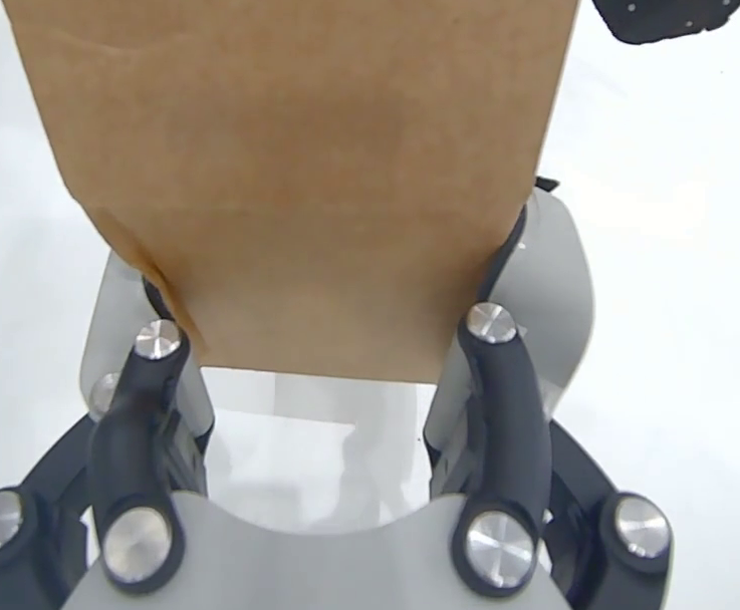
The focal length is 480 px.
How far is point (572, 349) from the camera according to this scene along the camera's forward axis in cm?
8.6

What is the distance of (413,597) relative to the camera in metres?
0.062

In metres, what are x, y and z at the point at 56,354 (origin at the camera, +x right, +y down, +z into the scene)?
(-0.142, 0.023, 0.211)

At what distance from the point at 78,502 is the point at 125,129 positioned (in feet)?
0.195

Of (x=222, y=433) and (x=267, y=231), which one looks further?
(x=222, y=433)

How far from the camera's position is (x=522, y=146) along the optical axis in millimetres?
74

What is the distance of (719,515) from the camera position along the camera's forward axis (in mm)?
218

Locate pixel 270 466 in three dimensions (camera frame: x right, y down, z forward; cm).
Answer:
(-4.3, 6.6, 20.7)

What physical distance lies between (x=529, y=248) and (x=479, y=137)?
0.023 metres

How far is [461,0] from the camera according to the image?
0.057 meters

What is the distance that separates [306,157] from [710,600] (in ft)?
0.791

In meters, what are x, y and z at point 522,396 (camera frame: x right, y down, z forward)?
(0.022, 0.014, 0.076)

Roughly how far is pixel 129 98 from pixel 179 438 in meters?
0.055

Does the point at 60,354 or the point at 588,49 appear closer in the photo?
the point at 60,354

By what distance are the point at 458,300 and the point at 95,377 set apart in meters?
0.070

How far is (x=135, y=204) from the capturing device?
0.261 feet

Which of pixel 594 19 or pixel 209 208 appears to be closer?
pixel 209 208

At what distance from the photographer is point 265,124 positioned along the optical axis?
68 mm

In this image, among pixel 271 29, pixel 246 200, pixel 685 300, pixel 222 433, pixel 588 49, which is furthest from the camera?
pixel 588 49

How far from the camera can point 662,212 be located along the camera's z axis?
0.858 feet

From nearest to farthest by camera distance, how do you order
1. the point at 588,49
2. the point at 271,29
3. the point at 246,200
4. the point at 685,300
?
1. the point at 271,29
2. the point at 246,200
3. the point at 685,300
4. the point at 588,49

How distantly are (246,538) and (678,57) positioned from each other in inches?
14.73

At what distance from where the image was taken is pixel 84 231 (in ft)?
0.750
